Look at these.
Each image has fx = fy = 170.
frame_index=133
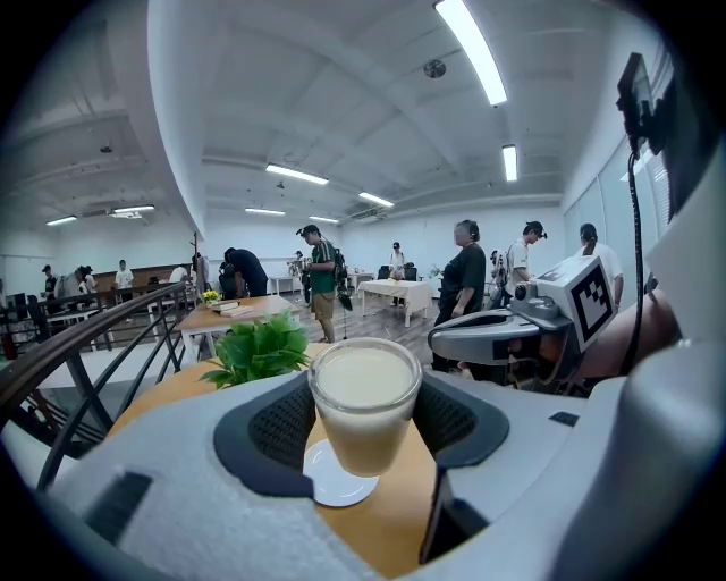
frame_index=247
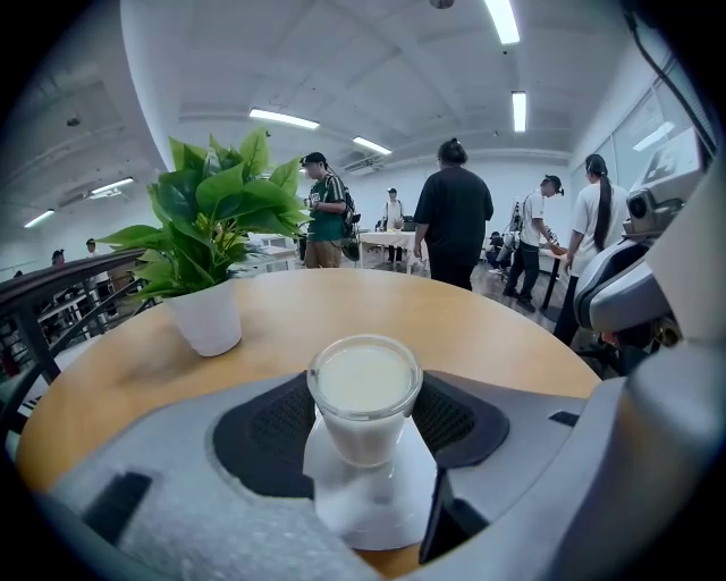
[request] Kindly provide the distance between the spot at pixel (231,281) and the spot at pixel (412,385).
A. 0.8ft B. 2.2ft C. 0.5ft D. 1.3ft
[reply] A. 0.8ft
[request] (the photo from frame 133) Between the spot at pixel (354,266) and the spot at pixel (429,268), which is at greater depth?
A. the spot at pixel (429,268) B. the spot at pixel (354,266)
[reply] B. the spot at pixel (354,266)
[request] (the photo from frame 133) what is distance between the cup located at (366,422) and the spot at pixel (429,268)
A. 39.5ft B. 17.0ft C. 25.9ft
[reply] B. 17.0ft
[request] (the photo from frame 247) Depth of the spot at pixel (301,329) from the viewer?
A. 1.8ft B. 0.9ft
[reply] B. 0.9ft
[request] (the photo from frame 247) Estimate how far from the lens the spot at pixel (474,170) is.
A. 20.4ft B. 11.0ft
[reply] B. 11.0ft
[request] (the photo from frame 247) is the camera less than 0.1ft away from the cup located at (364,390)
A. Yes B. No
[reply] B. No
